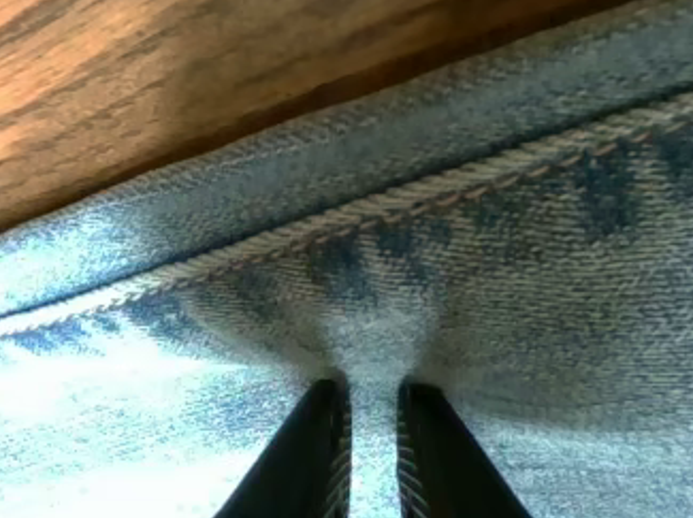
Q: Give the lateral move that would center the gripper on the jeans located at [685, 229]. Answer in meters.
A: 0.031 meters right
